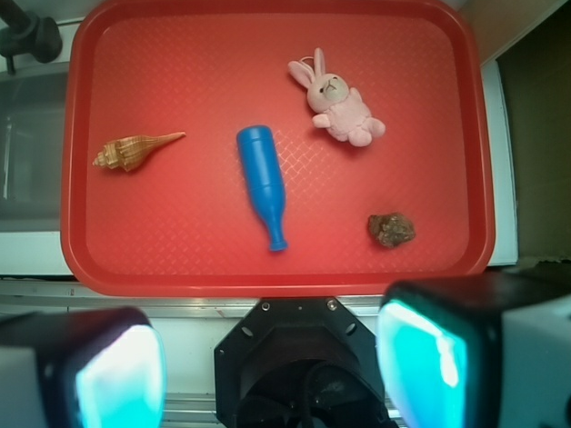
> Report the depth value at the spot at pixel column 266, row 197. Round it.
around 10 inches
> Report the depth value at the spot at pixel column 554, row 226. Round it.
around 10 inches
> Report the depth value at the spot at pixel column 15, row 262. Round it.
around 11 inches
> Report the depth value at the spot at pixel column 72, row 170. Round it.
around 11 inches
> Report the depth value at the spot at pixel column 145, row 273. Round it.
around 11 inches
